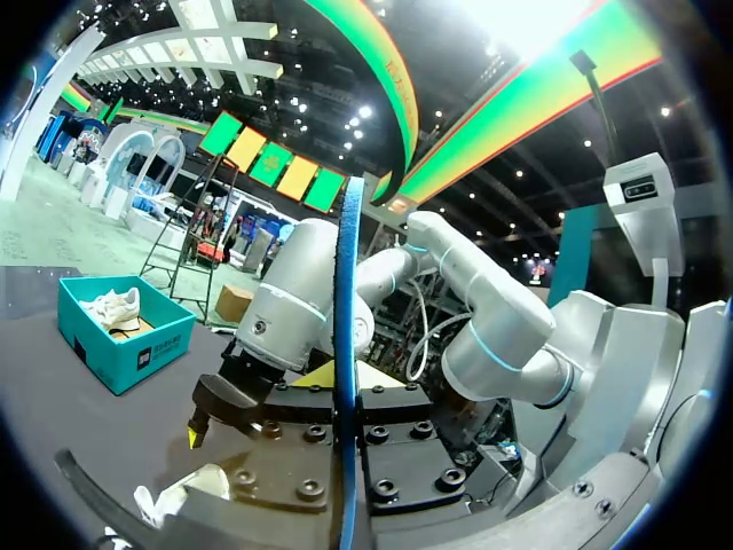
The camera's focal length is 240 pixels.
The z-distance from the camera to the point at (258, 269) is 6.542 meters.
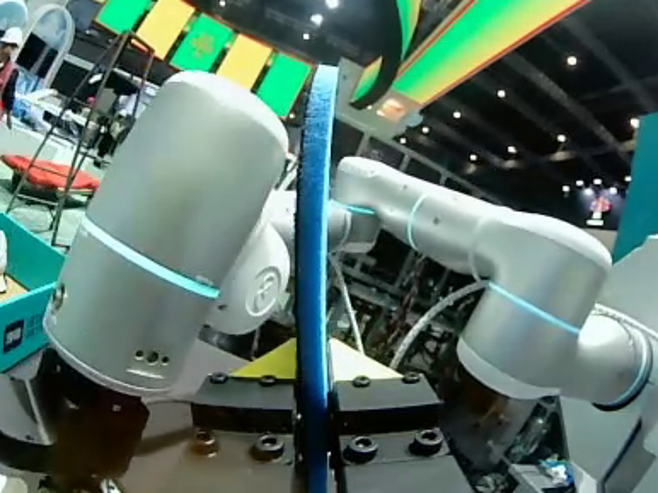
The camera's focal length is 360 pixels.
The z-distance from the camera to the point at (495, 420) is 2.965 meters.
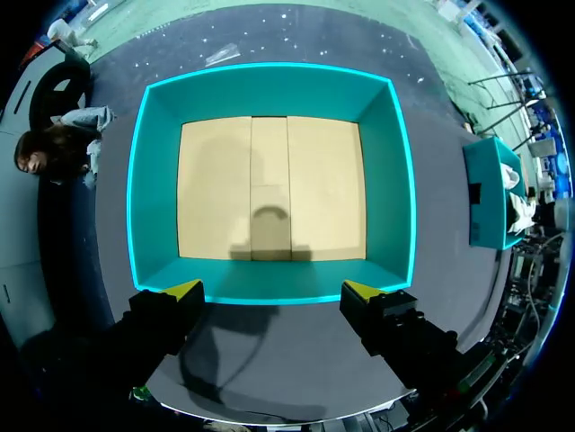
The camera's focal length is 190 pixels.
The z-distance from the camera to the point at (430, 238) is 0.343 meters.
